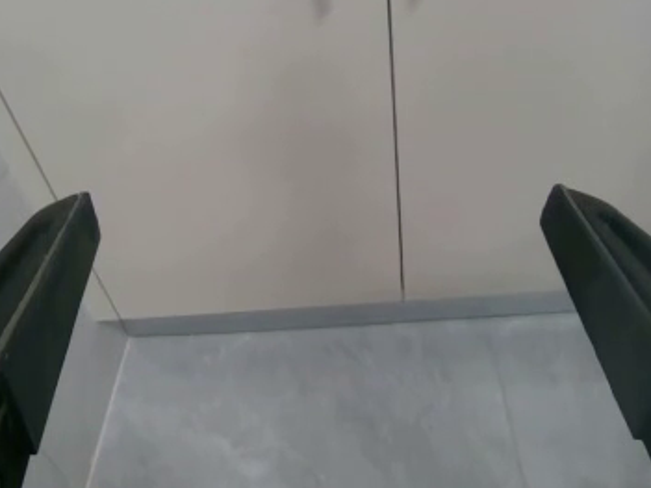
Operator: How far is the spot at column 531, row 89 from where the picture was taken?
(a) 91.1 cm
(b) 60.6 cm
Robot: b
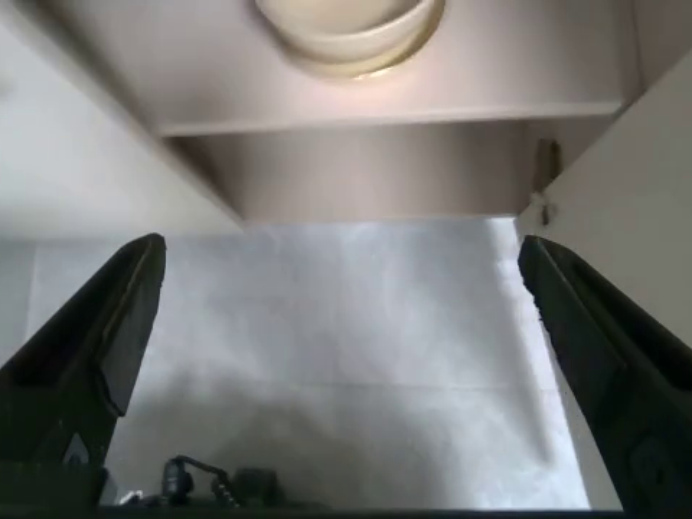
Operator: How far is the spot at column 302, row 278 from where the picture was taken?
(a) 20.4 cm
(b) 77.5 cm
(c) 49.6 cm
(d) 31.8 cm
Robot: b
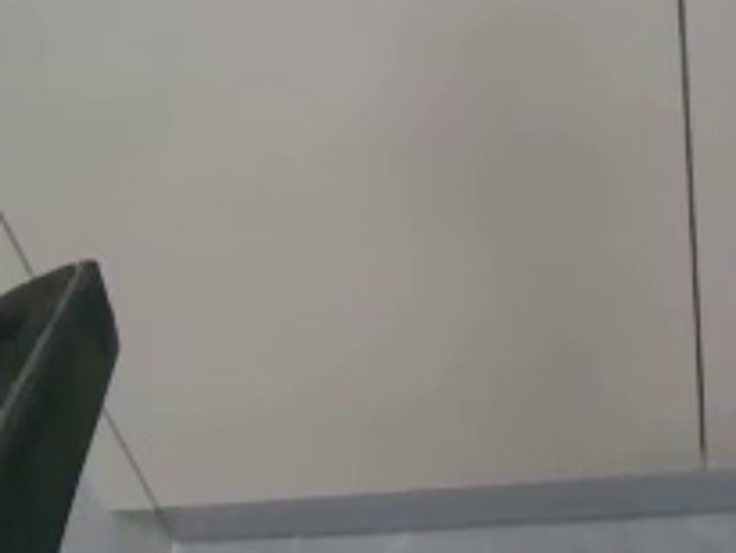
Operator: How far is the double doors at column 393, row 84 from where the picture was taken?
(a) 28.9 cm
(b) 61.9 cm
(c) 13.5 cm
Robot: b
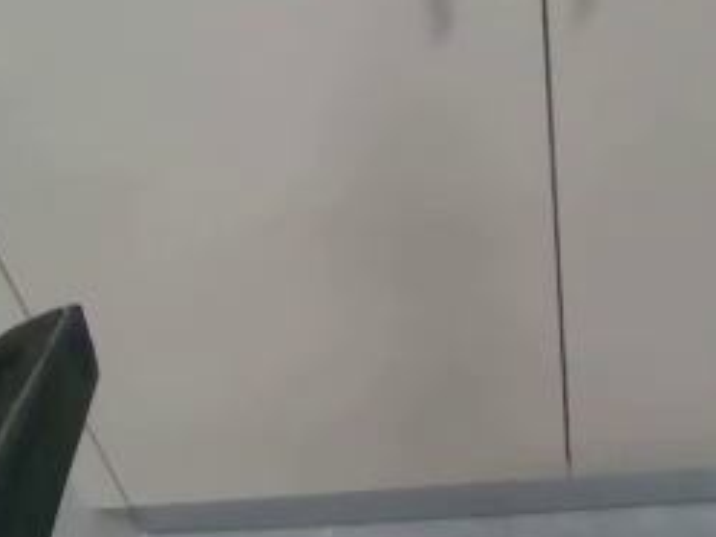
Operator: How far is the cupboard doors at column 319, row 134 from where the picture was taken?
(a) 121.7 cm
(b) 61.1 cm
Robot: b
